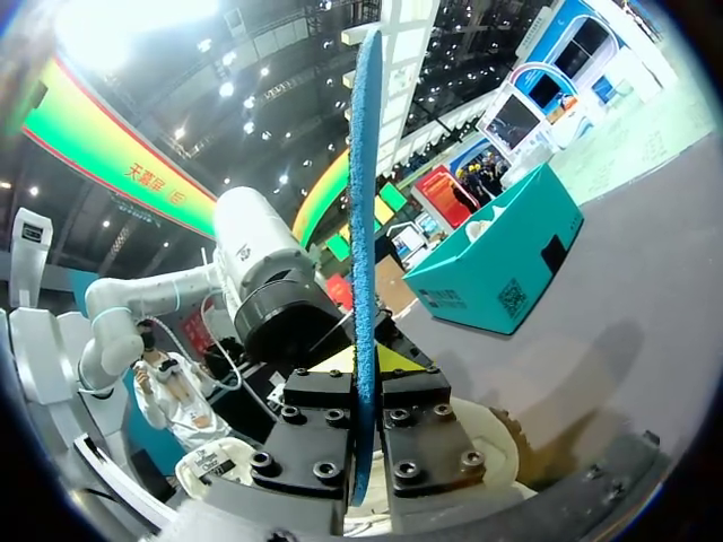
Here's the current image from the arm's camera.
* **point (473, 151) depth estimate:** 6.86 meters
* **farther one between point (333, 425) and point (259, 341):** point (259, 341)
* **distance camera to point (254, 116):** 4.56 meters
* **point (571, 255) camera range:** 0.29 meters
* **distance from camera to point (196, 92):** 3.10 meters
